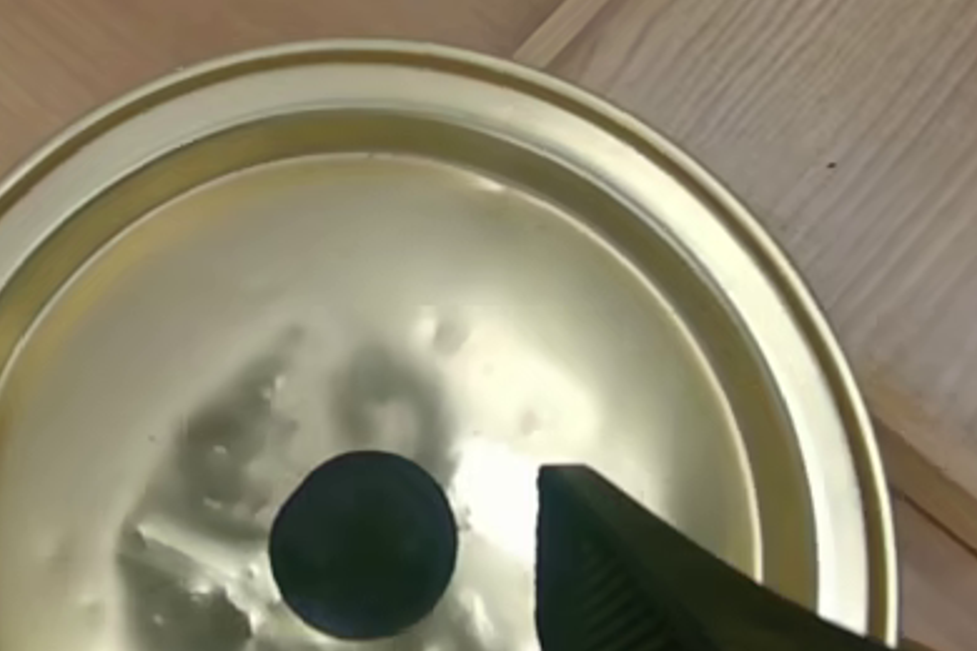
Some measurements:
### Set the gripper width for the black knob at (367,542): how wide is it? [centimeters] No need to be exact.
3 cm.

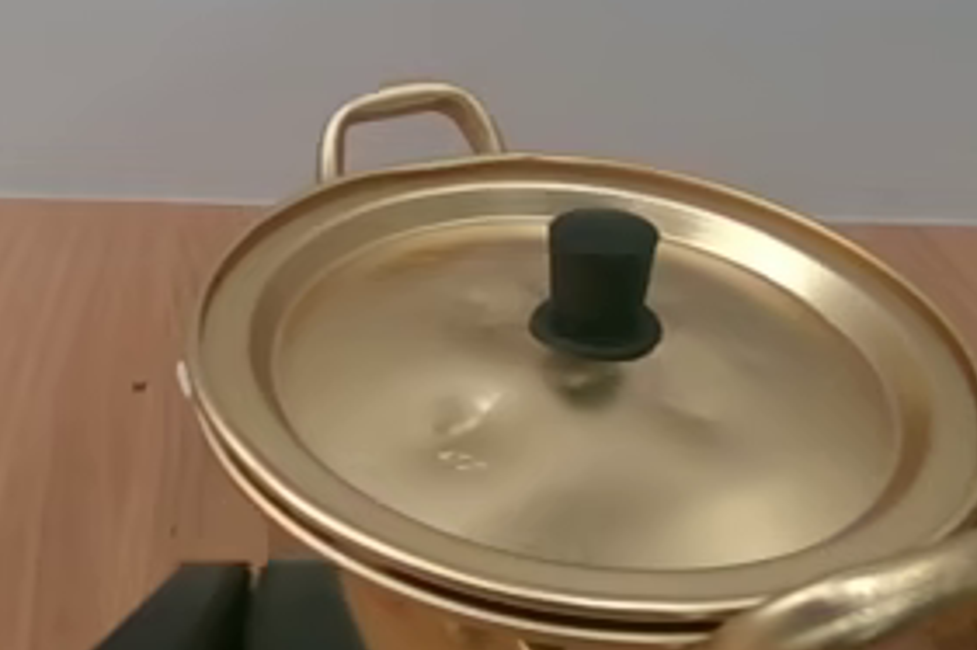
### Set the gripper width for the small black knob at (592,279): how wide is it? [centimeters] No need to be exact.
2 cm.

